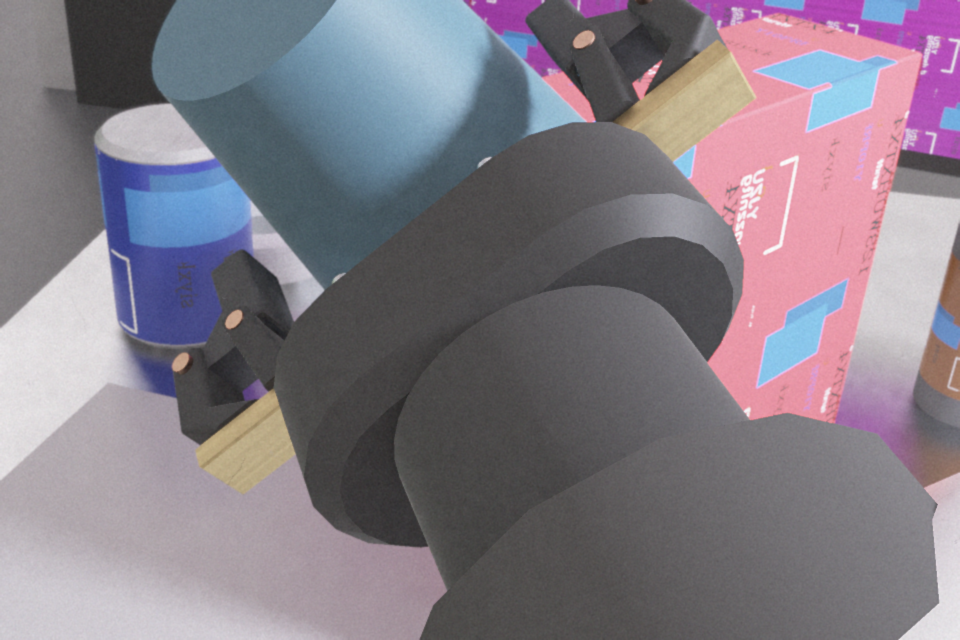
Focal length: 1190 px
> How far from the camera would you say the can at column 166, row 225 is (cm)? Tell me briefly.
Roughly 58.1 centimetres from the viewpoint.
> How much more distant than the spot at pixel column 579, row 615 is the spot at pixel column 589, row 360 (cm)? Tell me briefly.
4.2 centimetres behind.
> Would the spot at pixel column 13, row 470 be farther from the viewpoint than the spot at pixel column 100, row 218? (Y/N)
N
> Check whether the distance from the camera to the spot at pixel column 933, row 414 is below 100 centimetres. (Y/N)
Y
